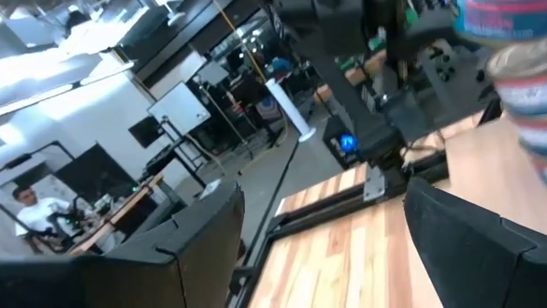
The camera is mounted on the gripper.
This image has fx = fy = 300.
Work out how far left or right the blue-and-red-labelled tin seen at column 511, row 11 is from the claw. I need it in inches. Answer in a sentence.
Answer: Relative to the jaws, the side-to-side position of the blue-and-red-labelled tin seen at column 511, row 11 is 5.2 inches right.
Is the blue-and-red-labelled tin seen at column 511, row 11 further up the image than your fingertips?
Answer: Yes.
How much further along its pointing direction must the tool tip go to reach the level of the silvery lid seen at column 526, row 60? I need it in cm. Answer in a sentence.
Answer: In the gripper's forward direction, the gap from the tips to the silvery lid seen at column 526, row 60 measures 12.4 centimeters.
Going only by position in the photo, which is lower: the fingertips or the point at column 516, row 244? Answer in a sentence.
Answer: In the photo, the point at column 516, row 244 appears lower than the fingertips.
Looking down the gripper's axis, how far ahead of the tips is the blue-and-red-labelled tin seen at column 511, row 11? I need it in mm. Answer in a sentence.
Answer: To be level with the blue-and-red-labelled tin seen at column 511, row 11, the gripper must still advance 119 millimeters.
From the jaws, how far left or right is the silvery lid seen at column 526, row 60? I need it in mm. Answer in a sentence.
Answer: The TCP must translate sideways to align with the silvery lid seen at column 526, row 60, by 154 millimeters right.
